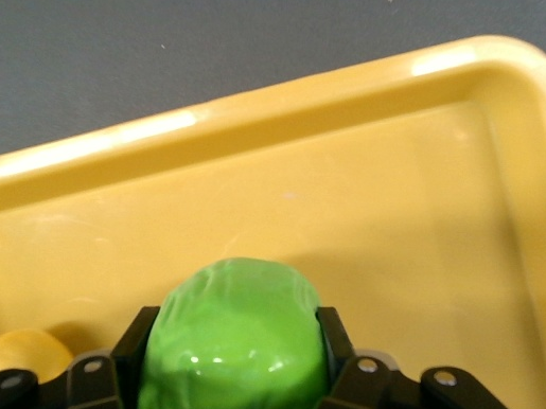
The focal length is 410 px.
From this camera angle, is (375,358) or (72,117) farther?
(72,117)

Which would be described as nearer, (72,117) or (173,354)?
(173,354)

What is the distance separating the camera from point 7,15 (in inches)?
8.69

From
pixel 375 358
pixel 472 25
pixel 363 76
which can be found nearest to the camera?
pixel 375 358

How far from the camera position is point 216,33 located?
8.45 inches

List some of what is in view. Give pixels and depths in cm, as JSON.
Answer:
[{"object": "tray floor", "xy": [360, 217], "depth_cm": 21.3}, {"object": "bright green apple", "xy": [233, 350], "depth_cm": 12.2}]

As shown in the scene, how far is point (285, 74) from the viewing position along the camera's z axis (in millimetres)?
214

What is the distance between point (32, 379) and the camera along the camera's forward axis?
0.348 feet

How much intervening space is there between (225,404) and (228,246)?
10.7 cm

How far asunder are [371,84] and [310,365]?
0.405 feet

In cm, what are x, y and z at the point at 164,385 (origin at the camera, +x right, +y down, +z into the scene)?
(-3.1, 5.2, 11.8)

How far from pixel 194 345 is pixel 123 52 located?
0.169m

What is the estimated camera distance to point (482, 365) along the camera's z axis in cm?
21.3

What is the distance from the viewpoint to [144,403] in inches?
4.64

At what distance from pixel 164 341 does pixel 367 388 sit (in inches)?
2.33

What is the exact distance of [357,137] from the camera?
0.694ft

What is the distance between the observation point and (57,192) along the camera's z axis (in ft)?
0.710

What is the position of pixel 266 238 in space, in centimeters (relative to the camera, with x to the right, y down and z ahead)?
(-0.4, 1.8, 21.6)
